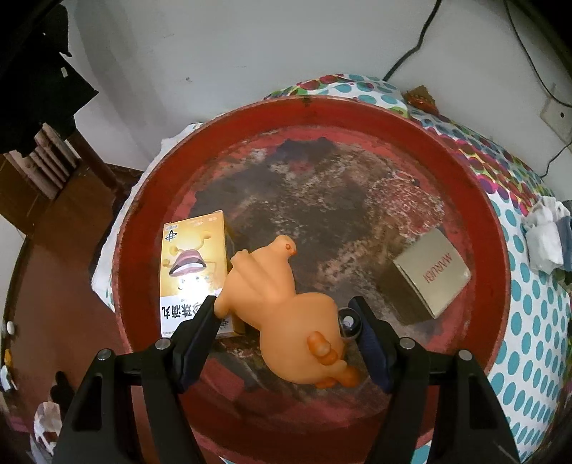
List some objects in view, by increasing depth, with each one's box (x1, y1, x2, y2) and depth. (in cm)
1. beige cardboard box: [380, 228, 471, 324]; 10.6 cm
2. beige cardboard box: [159, 211, 245, 338]; 13.6 cm
3. red round tray: [112, 96, 509, 464]; 19.5 cm
4. white cloth: [92, 122, 203, 312]; 32.3 cm

